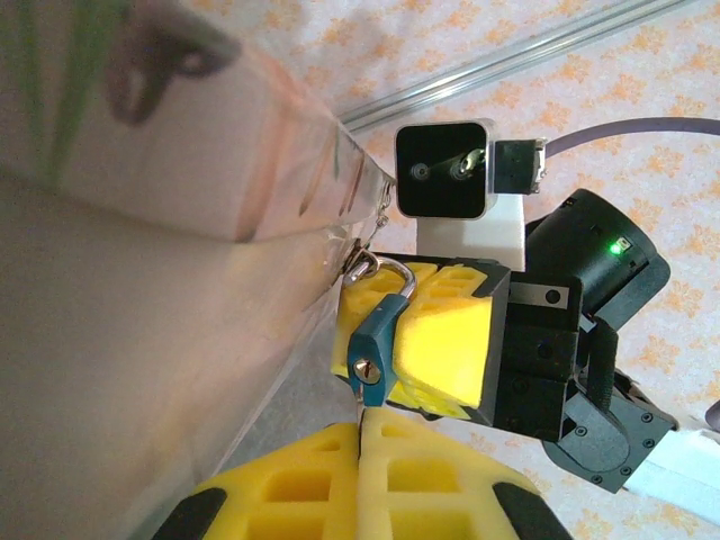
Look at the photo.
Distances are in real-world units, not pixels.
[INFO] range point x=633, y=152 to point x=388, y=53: 0.435 meters.
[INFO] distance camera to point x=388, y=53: 0.722 meters.
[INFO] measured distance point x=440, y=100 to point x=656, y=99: 0.358 meters.
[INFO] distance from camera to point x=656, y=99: 0.730 meters.
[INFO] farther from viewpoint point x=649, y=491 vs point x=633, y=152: Point x=633, y=152.
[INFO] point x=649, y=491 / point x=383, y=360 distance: 0.274 meters.
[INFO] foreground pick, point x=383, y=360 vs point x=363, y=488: Point x=363, y=488.
